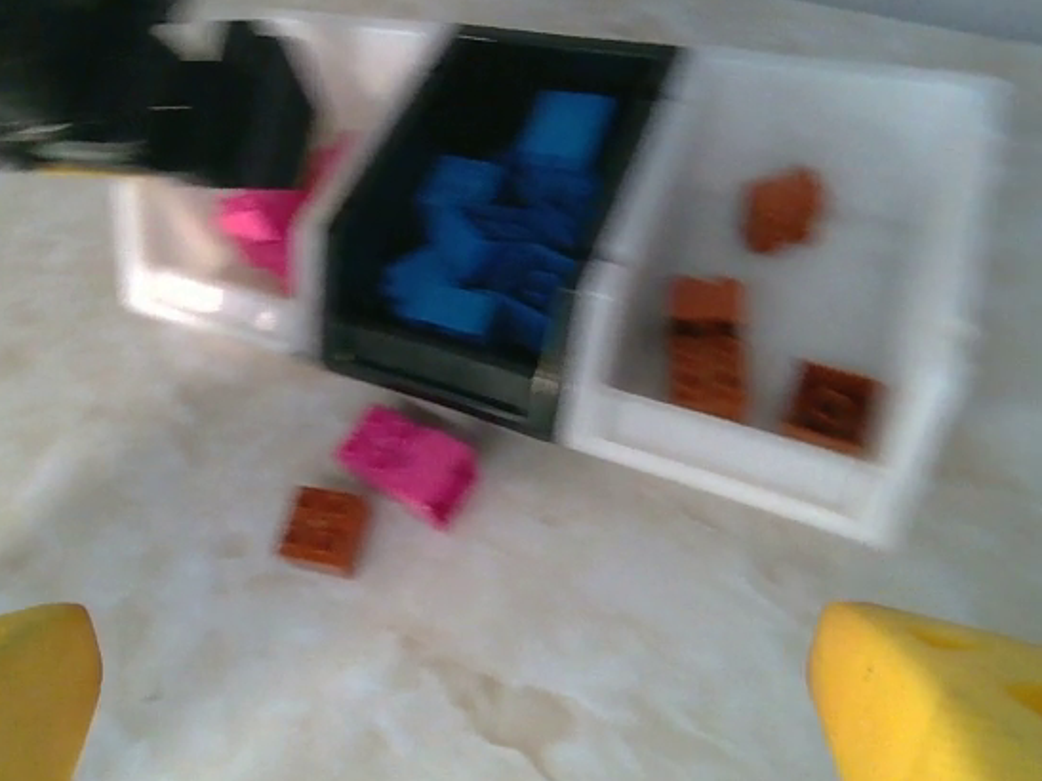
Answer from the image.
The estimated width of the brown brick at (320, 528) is 3.3 cm.
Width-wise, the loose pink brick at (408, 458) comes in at 3.4 cm.
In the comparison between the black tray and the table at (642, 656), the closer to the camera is the table.
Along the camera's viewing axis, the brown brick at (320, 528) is 31.4 cm out.
